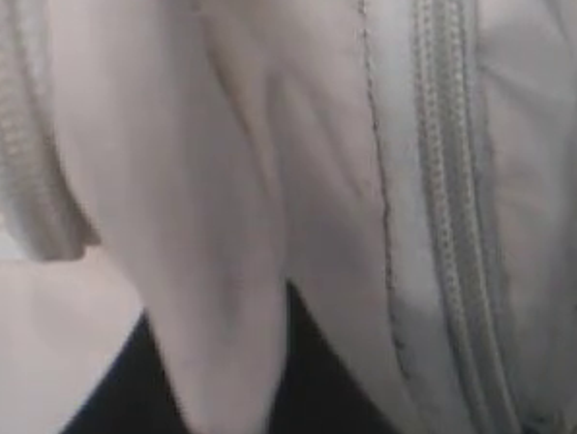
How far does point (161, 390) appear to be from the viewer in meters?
0.090

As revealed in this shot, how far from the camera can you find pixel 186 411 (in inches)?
3.42

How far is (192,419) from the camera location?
0.086 metres

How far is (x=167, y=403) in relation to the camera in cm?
8.8

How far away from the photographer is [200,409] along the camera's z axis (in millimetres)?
88

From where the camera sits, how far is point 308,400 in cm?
9.0

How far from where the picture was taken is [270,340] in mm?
100
